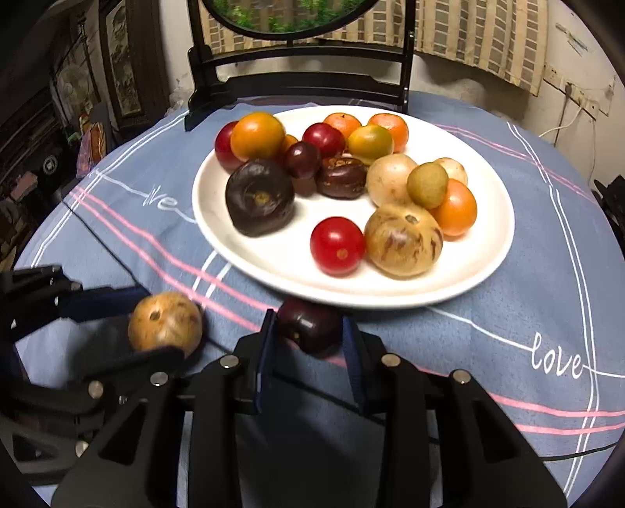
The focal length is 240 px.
Depth-wise, how much farther is pixel column 292, row 263 than the white plate @ column 351, row 297?
A: 3 centimetres
B: 5 centimetres
C: 7 centimetres
D: 11 centimetres
B
farther from camera: pixel column 352, row 72 or the small dark purple fruit @ column 308, row 328?
A: pixel column 352, row 72
B: the small dark purple fruit @ column 308, row 328
A
Need depth of the tan fruit @ column 166, row 322 from the camera.
A: 5 centimetres
B: 10 centimetres
B
How far away from the viewer does pixel column 306, row 103 sit?
A: 65 centimetres
B: 9 centimetres
C: 18 centimetres
D: 34 centimetres
D
